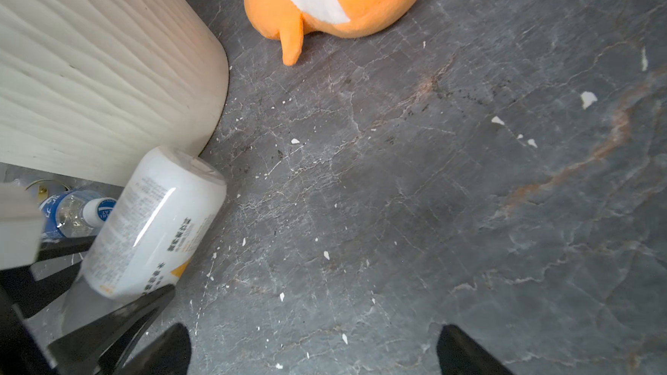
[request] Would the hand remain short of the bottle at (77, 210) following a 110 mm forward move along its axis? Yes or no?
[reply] yes
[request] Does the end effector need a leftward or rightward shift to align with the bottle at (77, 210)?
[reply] left
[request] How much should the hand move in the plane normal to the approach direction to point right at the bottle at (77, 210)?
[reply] left by 265 mm, down by 62 mm
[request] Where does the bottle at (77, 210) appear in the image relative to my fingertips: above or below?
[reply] above
